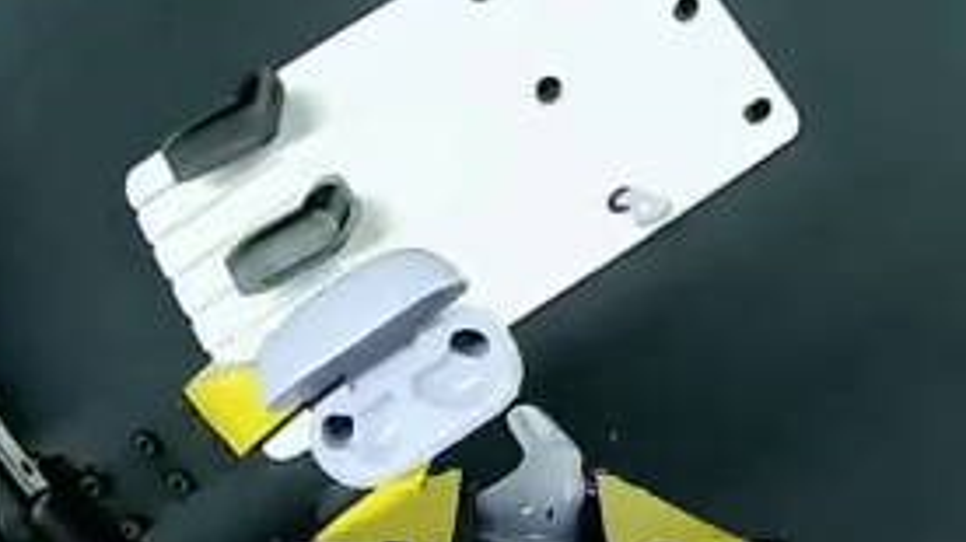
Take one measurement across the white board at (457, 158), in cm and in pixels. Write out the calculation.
Real size: about 15.9 cm
Edge pixels: (371, 14), (543, 302)
Size in pixels = sqrt((543 - 371)^2 + (302 - 14)^2) = 335 px
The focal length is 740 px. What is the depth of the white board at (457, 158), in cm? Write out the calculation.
Distance from the camera = focal length * real size / size in pixels = 740 * 15.9 / 335 = 35.1 cm
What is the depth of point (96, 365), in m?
0.322
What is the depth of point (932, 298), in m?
0.342
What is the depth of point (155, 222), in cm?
32.4
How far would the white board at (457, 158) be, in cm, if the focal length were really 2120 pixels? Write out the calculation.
Distance from the camera = focal length * real size / size in pixels = 2120 * 15.9 / 335 = 100.6 cm
